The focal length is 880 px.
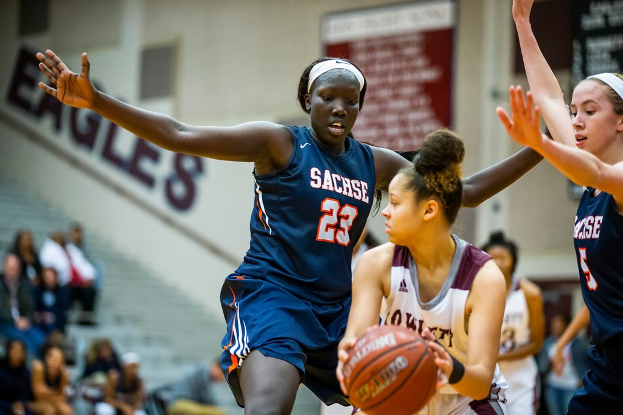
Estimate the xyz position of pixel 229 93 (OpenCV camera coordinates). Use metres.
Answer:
(-1.45, -2.02, 15.55)

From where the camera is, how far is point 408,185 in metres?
3.50

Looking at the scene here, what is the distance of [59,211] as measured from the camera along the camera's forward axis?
1758cm

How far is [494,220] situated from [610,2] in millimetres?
3792

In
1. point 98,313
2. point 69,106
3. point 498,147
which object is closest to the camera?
point 498,147

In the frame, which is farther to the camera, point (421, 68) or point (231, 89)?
point (231, 89)

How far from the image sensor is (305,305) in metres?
3.83

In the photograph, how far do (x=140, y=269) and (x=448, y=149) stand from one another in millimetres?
13600

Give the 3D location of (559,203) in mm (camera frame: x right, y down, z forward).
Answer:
(3351, -49, 11914)

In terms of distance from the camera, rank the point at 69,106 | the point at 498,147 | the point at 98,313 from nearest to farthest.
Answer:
1. the point at 498,147
2. the point at 98,313
3. the point at 69,106

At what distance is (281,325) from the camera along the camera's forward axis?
3.72m

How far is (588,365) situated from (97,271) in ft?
36.6

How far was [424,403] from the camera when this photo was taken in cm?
317

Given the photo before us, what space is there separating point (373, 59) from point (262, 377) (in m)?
10.2

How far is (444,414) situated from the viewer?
3703 mm

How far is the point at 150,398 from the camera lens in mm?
11570

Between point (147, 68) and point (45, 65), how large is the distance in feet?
43.9

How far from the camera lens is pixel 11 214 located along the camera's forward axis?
16.5 meters

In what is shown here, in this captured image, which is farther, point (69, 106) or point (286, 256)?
point (69, 106)

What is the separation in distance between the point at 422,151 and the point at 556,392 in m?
8.66

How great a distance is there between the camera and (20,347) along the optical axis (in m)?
9.91

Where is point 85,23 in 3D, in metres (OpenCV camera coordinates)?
(-4.52, -3.67, 17.58)

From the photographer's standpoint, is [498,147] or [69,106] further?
[69,106]
